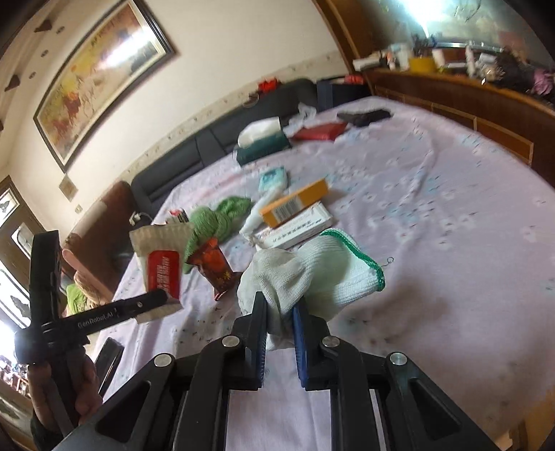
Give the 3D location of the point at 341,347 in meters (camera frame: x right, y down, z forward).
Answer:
(0.024, 0.045, 0.072)

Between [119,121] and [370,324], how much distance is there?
231.7 cm

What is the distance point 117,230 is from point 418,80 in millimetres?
2247

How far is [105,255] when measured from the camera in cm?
141.3

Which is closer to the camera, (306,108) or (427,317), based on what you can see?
(427,317)

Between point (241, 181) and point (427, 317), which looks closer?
point (427, 317)

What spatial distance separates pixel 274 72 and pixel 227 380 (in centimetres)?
187.1

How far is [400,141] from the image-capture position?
374 mm

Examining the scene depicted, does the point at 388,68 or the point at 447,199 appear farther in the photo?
the point at 388,68

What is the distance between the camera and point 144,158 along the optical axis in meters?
1.773

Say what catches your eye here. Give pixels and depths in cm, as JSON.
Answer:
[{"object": "dark red snack packet", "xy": [214, 263], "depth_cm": 24.7}, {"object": "orange box", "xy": [294, 203], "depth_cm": 30.9}, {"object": "white knit glove", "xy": [316, 276], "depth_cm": 12.5}, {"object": "white carton", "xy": [298, 231], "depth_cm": 29.0}]

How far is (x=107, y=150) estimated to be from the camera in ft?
5.411

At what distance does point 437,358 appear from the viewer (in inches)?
4.54

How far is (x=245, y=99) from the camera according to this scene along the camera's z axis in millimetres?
1567

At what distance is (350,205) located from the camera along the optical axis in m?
0.300

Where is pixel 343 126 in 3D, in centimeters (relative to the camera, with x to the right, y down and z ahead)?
(16.6, -25.4, 51.1)

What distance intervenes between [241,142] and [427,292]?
22.39 inches

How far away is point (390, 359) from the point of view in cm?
6.2
